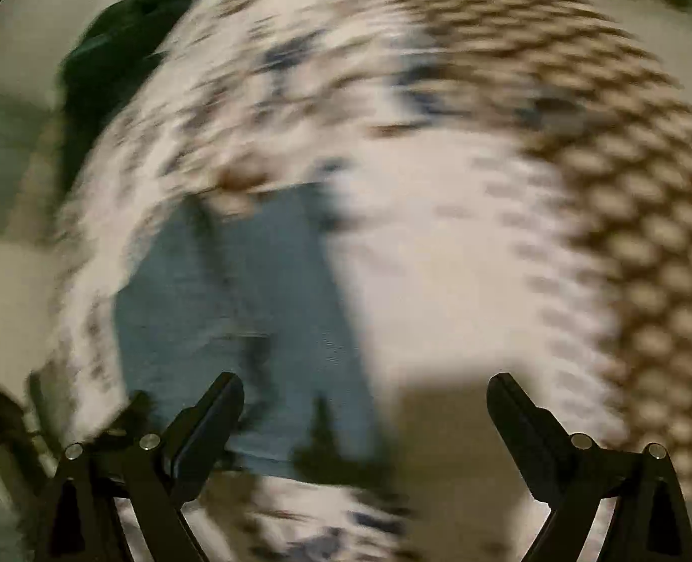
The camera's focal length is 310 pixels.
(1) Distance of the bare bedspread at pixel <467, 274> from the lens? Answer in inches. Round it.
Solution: Approx. 8 inches.
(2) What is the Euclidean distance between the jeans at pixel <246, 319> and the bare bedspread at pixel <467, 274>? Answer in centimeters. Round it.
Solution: Approx. 19 centimeters.
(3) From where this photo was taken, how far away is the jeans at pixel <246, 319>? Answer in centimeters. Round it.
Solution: Approx. 27 centimeters.
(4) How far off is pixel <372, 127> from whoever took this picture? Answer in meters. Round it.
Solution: Approx. 0.24 meters.
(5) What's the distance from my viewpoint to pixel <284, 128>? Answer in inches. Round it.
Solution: Approx. 11 inches.
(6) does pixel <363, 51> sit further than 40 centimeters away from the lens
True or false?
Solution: False.
